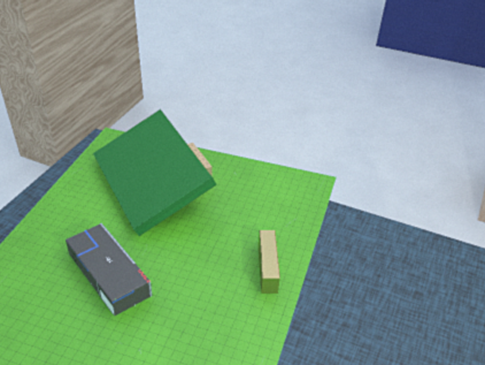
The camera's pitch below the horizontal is 39 deg.
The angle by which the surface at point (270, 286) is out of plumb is 0 deg.
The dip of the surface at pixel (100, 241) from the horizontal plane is 0 deg.
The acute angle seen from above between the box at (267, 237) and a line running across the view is 88 deg.
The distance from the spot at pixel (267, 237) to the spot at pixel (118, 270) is 16.2 cm.
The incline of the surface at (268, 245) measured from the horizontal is 0 deg.
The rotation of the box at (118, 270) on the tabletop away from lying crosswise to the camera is 51 deg.
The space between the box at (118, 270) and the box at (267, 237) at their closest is 11.4 cm.
